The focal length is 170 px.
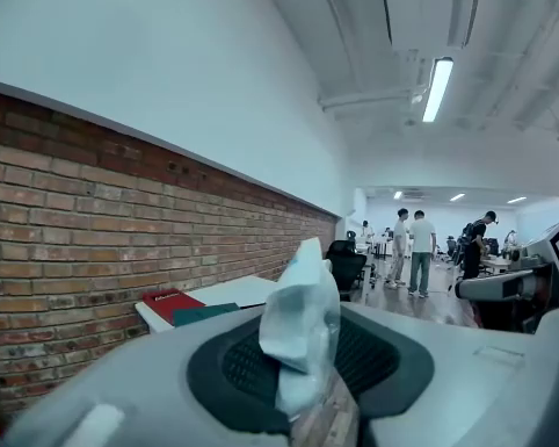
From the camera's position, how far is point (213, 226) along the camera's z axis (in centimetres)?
102.7

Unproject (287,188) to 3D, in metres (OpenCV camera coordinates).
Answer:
(0.061, -0.293, 1.450)

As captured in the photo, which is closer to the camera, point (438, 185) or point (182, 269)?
point (182, 269)

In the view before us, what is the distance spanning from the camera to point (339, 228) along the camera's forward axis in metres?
3.50

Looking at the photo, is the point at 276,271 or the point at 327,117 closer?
the point at 276,271

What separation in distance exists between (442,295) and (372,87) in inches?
152.55

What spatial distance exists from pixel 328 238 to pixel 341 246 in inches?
48.00

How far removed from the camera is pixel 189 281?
89.5cm

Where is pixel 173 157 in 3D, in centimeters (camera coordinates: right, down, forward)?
(-52.6, -31.8, 77.7)

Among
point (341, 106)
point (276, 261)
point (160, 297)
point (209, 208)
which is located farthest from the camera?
point (341, 106)

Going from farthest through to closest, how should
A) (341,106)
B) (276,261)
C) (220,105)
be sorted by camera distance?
1. (341,106)
2. (276,261)
3. (220,105)

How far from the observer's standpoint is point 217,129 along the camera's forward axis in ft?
2.66

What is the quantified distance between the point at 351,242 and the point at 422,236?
1.91 metres

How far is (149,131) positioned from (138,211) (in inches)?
13.18

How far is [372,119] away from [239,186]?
114.63 inches

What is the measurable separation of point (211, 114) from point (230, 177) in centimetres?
41.3

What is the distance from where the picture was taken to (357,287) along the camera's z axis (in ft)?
9.71

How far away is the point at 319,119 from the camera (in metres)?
2.01

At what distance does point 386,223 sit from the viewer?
5.33 metres

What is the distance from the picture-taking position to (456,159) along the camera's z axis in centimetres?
226.1

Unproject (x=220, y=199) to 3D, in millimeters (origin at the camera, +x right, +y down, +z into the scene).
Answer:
(-361, -148, 1060)

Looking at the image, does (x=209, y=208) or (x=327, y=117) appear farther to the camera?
(x=327, y=117)

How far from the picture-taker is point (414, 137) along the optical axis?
105.64 inches
